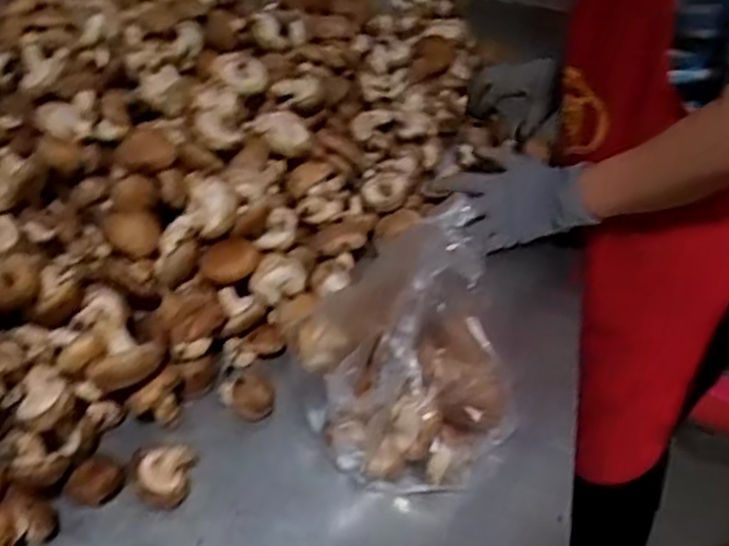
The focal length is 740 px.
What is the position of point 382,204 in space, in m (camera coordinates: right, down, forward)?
(0.018, -0.072, 0.785)

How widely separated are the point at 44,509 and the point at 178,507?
0.096m

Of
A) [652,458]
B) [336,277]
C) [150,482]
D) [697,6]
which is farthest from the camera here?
[652,458]

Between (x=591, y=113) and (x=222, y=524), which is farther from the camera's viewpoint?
(x=591, y=113)

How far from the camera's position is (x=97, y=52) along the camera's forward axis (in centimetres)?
75.4

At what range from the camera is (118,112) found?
722 mm

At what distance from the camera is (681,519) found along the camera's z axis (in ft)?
5.253

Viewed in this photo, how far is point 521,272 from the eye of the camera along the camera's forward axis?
0.812m

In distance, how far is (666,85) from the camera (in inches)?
26.40

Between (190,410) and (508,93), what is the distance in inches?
21.83

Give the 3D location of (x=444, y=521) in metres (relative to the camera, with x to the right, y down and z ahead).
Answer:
(0.062, 0.195, 0.583)

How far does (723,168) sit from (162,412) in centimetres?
50.4

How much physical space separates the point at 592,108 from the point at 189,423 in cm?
50.2

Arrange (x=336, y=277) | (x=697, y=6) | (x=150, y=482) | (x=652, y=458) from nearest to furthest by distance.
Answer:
(x=150, y=482)
(x=697, y=6)
(x=336, y=277)
(x=652, y=458)

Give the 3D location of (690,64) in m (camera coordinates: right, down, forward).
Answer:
(0.292, -0.187, 0.668)

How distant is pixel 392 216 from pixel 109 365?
1.116 feet

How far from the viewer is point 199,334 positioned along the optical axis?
62.2 cm

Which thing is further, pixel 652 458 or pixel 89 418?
pixel 652 458

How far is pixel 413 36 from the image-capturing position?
1.021 metres

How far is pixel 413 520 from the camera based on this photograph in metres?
0.584

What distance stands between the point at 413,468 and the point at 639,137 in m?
0.392

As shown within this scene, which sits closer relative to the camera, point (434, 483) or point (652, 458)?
point (434, 483)

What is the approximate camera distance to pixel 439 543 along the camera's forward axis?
572 millimetres
